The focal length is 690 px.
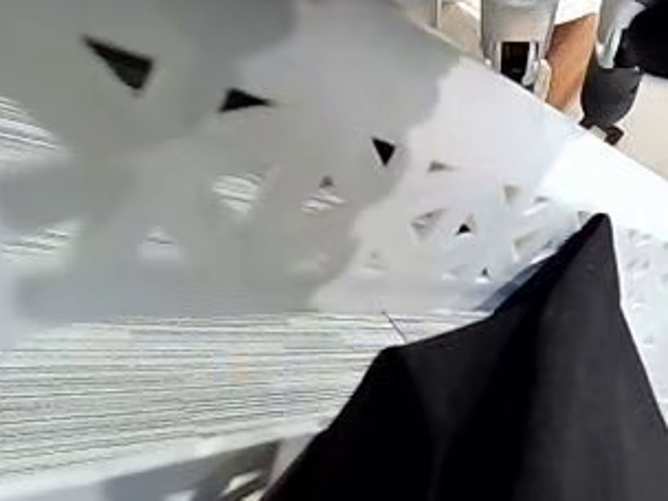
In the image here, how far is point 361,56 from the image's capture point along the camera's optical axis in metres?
0.092

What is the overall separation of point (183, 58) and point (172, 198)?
1.7 centimetres

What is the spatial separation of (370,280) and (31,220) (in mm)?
47

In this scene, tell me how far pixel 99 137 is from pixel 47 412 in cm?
3.4

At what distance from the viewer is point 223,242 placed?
0.093m

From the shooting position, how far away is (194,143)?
86 mm

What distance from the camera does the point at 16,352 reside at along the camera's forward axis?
86 mm

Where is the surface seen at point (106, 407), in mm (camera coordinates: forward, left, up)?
(94, 27, -19)

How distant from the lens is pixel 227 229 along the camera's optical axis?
92 millimetres

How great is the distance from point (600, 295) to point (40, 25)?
95 millimetres

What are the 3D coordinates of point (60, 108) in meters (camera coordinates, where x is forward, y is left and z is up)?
(0.076, 0.027, 0.015)

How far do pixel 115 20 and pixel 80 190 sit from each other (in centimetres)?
1.8

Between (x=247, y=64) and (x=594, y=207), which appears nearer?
(x=247, y=64)

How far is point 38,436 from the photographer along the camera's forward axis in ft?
0.298

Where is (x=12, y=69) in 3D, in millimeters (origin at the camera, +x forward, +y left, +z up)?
(72, 30, 18)

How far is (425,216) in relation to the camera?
4.27 inches

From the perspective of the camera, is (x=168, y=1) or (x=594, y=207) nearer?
(x=168, y=1)

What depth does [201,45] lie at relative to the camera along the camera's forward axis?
8.1 centimetres

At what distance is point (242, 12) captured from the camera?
8.2cm

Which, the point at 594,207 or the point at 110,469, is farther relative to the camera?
the point at 594,207
